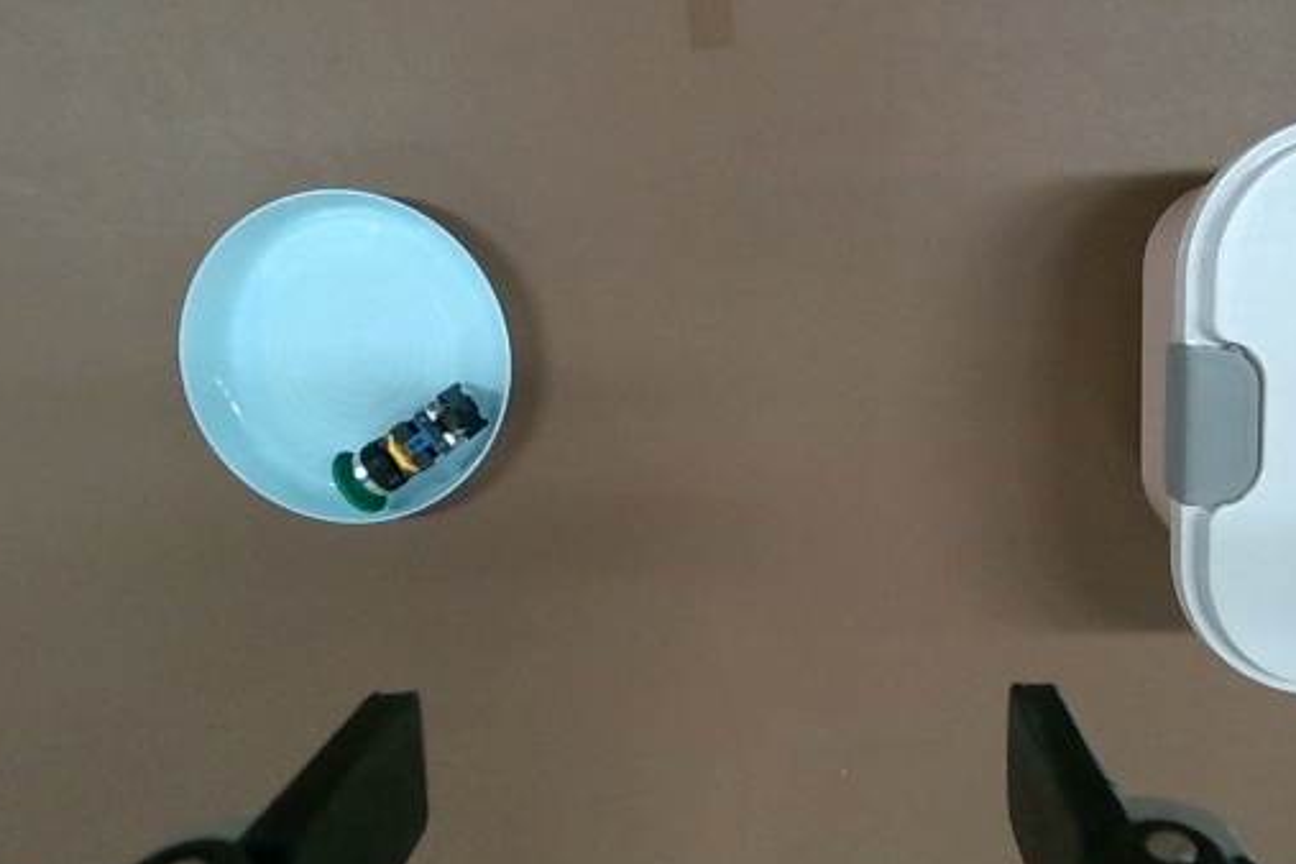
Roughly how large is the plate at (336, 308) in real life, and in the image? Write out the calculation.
True size ≈ 18.5 cm
Edges: (345, 190), (345, 522)
Apparent size = 522 − 190 = 332 px
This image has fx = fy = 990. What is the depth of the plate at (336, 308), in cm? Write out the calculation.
Distance = focal length × true size / apparent size = 990 × 18.5 / 332 = 55.2 cm
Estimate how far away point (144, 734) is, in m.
0.60
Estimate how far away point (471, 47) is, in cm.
53.6
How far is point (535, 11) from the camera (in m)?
0.53
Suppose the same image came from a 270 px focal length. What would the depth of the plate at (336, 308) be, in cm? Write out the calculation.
Distance = focal length × true size / apparent size = 270 × 18.5 / 332 = 15.0 cm
